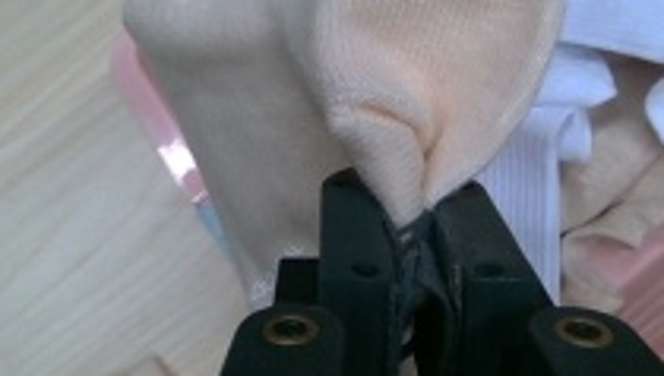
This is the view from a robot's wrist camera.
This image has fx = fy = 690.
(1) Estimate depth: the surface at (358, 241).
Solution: 8.9 cm.
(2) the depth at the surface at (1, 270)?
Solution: About 30.0 cm.
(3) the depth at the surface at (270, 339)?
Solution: The depth is 7.3 cm.
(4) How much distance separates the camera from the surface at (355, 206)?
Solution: 9.8 cm from the camera.
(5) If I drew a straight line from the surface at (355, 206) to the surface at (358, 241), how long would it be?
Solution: 1.0 cm
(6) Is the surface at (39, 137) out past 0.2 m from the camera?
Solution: Yes.
